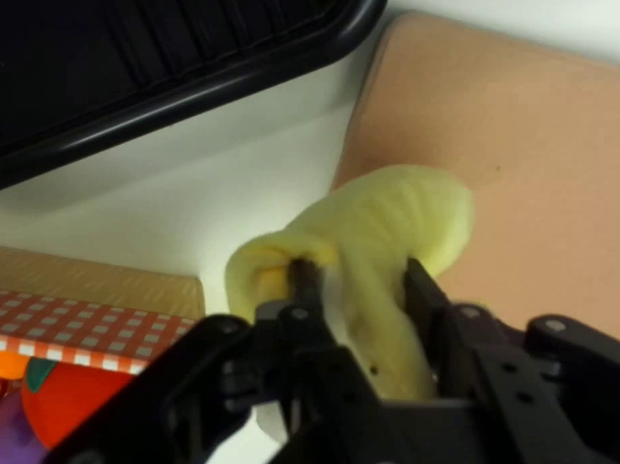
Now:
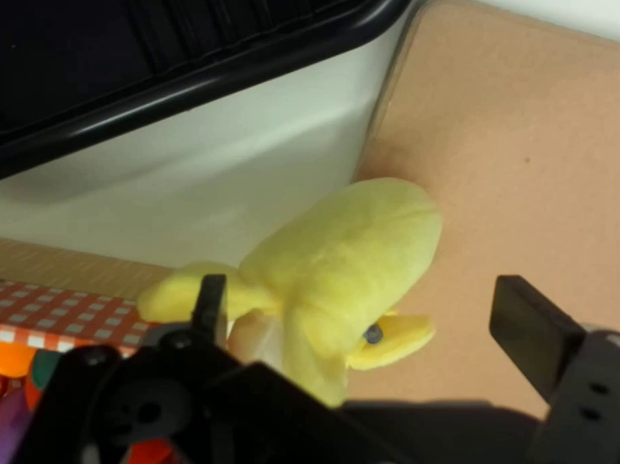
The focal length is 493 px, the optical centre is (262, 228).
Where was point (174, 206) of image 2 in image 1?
[162, 214]
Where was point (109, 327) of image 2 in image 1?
[97, 335]
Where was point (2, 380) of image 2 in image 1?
[1, 382]
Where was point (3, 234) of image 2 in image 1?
out of view
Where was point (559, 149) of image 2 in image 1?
[527, 158]
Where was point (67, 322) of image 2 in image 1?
[56, 331]
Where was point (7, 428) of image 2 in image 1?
[7, 425]
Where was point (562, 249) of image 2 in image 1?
[533, 252]
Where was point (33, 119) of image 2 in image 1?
[24, 133]
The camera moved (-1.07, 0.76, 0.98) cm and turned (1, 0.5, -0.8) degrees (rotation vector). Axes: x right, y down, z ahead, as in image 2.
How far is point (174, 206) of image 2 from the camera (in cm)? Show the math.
Match in image 1: (162, 214)
Lens distortion: small
Without the rotation = (162, 214) rotated by (-1, -0.5, 0.8) degrees = (158, 221)
Disparity in x = 158 - 174 = -16 px
Pixels from centre = 158 - 262 = -104 px
Depth = (focal length * move right - pixels from centre * move ahead) / disparity = (493 * (-1.07) - (-104) * 0.98) / (-16) = (-527.51 - (-101.92)) / (-16) = -425.59 / (-16) = 26.6 cm
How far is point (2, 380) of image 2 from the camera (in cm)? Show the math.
Match in image 1: (1, 382)
Lens distortion: small
Without the rotation = (1, 382) rotated by (-1, -0.5, 0.8) degrees = (-8, 389)
Disparity in x = -8 - 2 = -10 px
Pixels from centre = -8 - 262 = -270 px
Depth = (focal length * move right - pixels from centre * move ahead) / disparity = (493 * (-1.07) - (-270) * 0.98) / (-10) = (-527.51 - (-264.6)) / (-10) = -262.91 / (-10) = 26.3 cm
